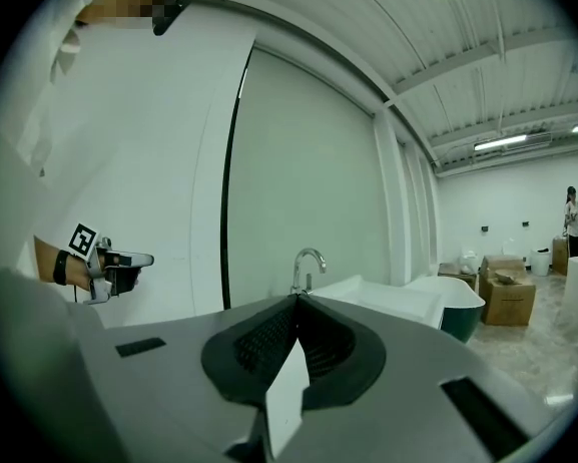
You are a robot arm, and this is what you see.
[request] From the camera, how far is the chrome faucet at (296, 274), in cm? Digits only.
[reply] 55.7
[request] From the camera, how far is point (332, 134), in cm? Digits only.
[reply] 107.5
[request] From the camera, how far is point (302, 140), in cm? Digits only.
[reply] 90.3
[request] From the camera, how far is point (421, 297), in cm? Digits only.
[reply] 52.9
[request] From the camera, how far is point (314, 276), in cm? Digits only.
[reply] 87.7
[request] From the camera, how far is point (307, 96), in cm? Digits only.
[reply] 95.9
